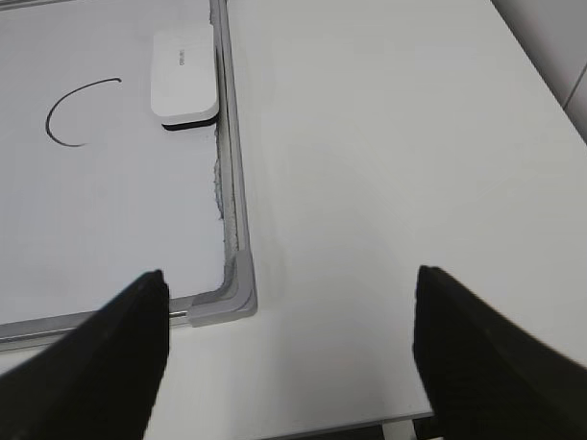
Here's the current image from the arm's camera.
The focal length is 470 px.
Pixel column 170, row 63 lies at roughly 452 millimeters from the camera.
Relative to the camera, pixel column 449, row 370 sits at a depth of 101 millimeters.
Measured from the camera, pixel column 232, row 211 is 377 millimeters away.
The distance from pixel column 449, row 370 to pixel column 86, row 409 is 70 millimeters.
Judging by eye, pixel column 86, row 409 is 75 millimeters from the camera.
The camera sees pixel column 260, row 34 at a depth of 525 millimeters.
